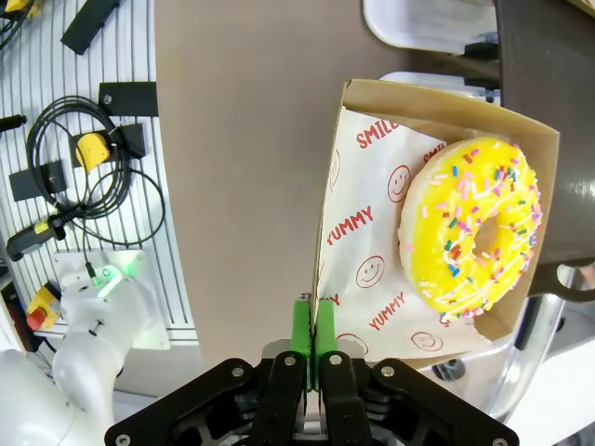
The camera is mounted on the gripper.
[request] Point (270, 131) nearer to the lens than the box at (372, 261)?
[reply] No.
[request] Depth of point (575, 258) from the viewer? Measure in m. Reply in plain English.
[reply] The camera sees point (575, 258) at a depth of 0.262 m.
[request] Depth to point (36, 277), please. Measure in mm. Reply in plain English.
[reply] Measured from the camera, point (36, 277) is 595 mm away.
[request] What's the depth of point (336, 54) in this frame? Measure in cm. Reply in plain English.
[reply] The distance between the lens and point (336, 54) is 36.5 cm.
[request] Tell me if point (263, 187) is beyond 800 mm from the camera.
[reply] No.
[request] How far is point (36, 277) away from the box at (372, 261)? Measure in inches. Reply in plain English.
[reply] The Euclidean distance from point (36, 277) to the box at (372, 261) measures 30.3 in.
